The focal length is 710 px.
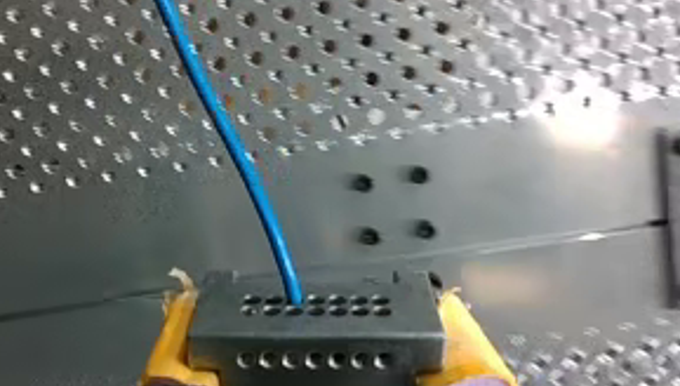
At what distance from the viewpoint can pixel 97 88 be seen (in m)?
0.38

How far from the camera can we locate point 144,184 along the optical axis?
15.12 inches

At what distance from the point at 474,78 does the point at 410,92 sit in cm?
3.4

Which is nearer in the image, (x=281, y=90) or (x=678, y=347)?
(x=281, y=90)

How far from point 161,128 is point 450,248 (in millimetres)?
171

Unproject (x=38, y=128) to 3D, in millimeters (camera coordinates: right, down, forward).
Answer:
(-164, -35, 381)

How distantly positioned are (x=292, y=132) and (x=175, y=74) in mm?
70

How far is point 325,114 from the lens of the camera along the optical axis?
0.38 meters

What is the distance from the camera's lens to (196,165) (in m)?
0.38

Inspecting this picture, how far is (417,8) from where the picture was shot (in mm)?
379

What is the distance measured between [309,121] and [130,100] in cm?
9.7

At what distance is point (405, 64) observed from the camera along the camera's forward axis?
1.250 ft

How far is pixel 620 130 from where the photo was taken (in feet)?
1.28

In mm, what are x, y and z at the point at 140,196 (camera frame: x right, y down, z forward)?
(-110, 2, 385)

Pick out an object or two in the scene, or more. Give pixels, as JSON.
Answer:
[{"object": "cable", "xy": [215, 109]}, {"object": "grey connector", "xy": [314, 318]}]

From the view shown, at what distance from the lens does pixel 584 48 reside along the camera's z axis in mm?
383
